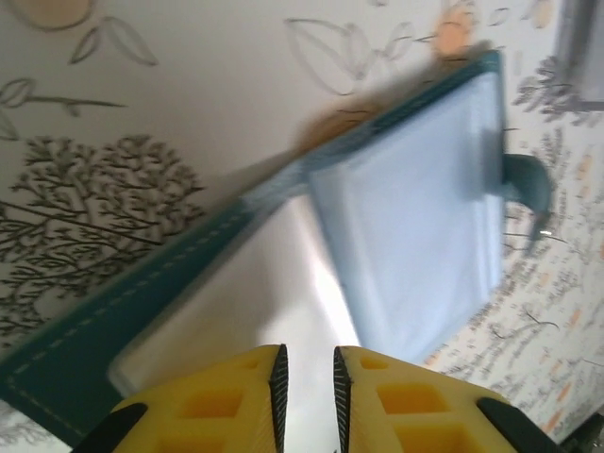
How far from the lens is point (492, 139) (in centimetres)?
12.6

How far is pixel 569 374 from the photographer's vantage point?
324 millimetres

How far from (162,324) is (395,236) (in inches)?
2.84

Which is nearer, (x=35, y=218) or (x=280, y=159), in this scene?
(x=35, y=218)

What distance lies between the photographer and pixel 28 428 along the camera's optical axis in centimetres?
8.4

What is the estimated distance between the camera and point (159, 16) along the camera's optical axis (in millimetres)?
70

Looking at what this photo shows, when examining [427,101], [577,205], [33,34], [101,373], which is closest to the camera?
[33,34]

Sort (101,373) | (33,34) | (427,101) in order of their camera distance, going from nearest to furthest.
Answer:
(33,34) → (101,373) → (427,101)

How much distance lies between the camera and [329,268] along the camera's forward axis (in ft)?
0.367

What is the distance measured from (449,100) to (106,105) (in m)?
0.092

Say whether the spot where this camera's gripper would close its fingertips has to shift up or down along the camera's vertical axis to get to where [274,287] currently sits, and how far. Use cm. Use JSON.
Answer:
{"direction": "up", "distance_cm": 1.7}

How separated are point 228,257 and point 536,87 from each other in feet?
0.457

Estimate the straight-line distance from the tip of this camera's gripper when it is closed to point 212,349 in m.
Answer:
0.027

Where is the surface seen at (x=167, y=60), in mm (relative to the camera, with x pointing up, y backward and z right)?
(33, -73, -28)

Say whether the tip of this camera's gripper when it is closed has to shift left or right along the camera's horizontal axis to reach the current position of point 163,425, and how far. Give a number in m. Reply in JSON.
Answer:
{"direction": "left", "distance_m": 0.024}

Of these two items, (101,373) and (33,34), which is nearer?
(33,34)

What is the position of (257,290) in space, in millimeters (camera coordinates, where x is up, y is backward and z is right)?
(-17, -101, -13)

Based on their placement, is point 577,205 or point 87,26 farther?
point 577,205

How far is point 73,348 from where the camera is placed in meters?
0.081

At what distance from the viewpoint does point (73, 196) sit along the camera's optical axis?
0.239 ft

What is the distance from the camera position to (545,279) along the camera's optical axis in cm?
21.9

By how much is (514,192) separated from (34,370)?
154 mm

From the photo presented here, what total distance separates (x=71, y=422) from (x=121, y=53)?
0.084 metres

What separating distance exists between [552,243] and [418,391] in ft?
0.603

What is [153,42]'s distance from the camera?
7.1cm

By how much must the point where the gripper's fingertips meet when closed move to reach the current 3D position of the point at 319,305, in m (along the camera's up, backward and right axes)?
(0.010, -0.022, 0.003)

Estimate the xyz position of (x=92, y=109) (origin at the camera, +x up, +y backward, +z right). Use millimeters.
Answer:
(23, -69, -41)
